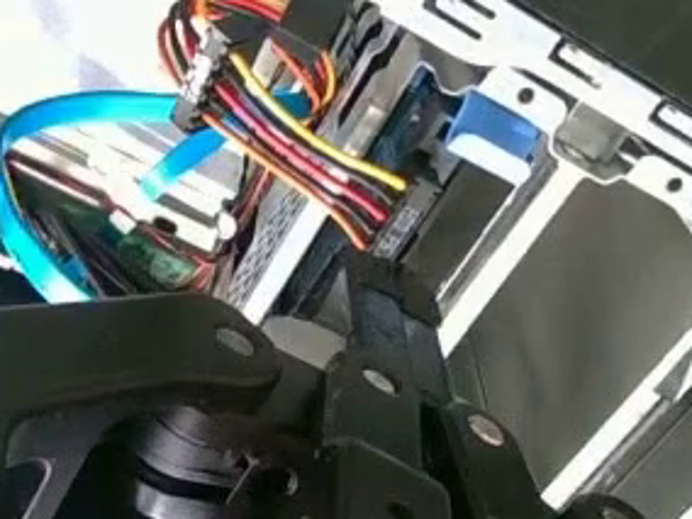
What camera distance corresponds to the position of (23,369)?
0.289 feet

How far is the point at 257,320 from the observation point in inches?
8.64

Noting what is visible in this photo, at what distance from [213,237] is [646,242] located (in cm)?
12.8

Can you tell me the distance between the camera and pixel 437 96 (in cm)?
19.7

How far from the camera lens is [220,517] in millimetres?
105

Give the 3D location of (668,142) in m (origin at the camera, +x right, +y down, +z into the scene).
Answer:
(0.058, -0.021, 0.180)

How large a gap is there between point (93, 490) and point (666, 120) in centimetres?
12.4

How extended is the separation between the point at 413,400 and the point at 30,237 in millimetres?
94

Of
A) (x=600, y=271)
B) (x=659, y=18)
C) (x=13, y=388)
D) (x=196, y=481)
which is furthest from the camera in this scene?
(x=600, y=271)

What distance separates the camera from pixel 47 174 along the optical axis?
0.30m

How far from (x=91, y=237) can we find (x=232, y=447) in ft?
0.68

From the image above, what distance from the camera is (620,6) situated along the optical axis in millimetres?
163

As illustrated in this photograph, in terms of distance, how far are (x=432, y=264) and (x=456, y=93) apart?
1.53 inches

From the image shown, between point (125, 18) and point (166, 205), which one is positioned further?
point (125, 18)

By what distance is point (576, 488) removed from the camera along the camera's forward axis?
0.713 feet

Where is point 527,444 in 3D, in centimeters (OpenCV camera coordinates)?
(5.5, 5.6, 28.9)

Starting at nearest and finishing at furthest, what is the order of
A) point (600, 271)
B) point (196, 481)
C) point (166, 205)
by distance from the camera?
point (196, 481), point (600, 271), point (166, 205)

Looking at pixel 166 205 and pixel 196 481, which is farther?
pixel 166 205

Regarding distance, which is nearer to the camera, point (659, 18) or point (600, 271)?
point (659, 18)

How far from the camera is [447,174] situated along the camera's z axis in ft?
0.65

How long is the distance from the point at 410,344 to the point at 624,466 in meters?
0.09

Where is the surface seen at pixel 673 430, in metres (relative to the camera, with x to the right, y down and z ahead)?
(0.069, 0.036, 0.204)

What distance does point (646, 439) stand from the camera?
0.21 m
